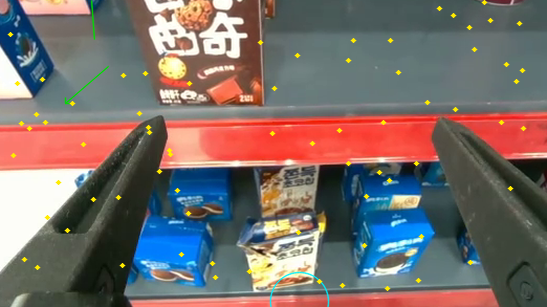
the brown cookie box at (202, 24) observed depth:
0.254m
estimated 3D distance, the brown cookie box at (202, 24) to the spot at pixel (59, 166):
0.176m
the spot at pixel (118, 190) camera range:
0.087m
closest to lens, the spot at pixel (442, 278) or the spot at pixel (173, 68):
the spot at pixel (173, 68)
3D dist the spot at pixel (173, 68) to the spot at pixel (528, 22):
0.377m
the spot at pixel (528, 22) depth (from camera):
0.370m
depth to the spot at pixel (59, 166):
0.296m
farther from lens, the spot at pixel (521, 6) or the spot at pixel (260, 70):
the spot at pixel (521, 6)
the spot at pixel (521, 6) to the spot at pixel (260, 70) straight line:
0.334m
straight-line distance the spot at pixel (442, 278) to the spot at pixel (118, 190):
0.666m
